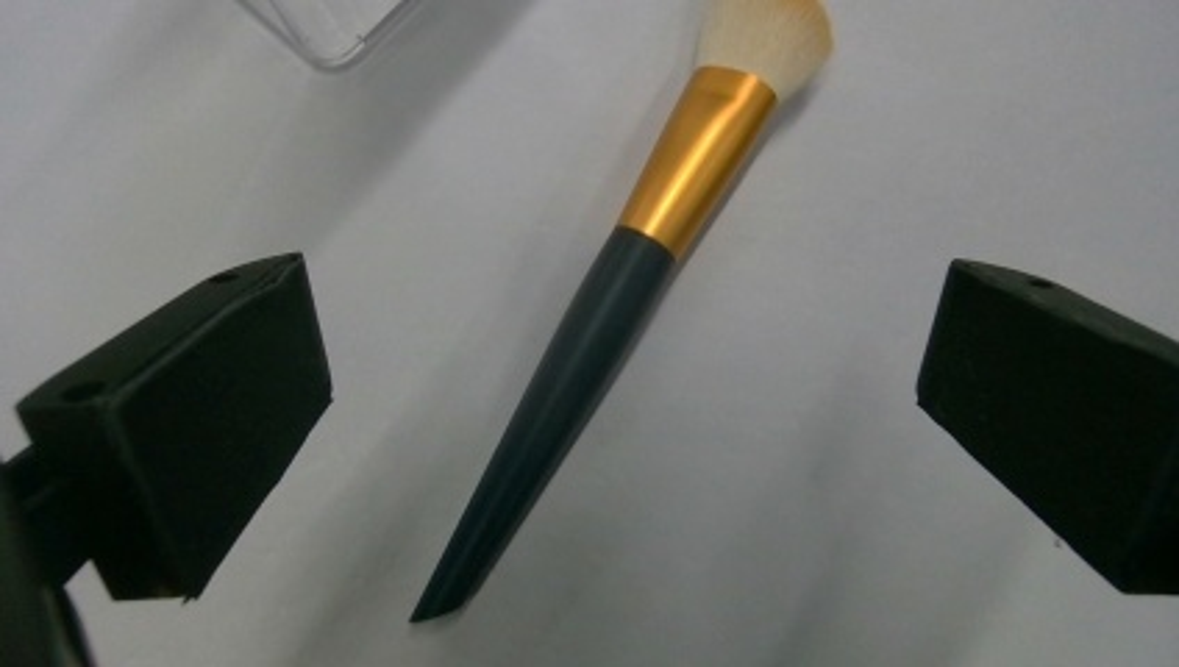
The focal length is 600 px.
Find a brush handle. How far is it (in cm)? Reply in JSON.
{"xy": [615, 298], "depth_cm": 13.6}
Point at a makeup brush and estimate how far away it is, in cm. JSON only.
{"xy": [763, 48], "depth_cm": 14.4}
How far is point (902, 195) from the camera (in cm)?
15.9
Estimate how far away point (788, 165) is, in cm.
15.8
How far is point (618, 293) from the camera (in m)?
0.136
